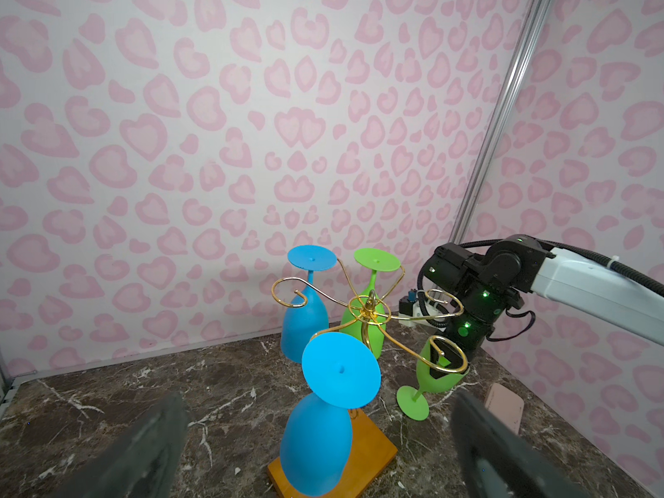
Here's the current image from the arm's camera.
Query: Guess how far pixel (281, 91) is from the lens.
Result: 0.572 meters
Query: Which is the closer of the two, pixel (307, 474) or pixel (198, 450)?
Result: pixel (307, 474)
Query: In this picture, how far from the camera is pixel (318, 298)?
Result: 0.457 meters
